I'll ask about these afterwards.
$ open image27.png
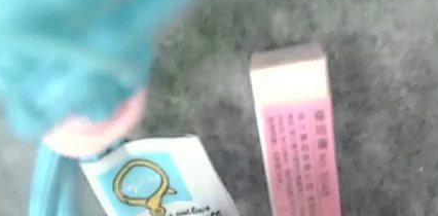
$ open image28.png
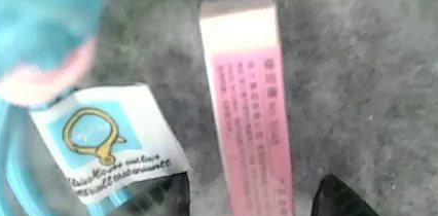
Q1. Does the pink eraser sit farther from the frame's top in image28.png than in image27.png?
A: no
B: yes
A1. A

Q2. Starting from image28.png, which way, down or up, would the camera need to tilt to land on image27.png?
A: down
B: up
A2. B

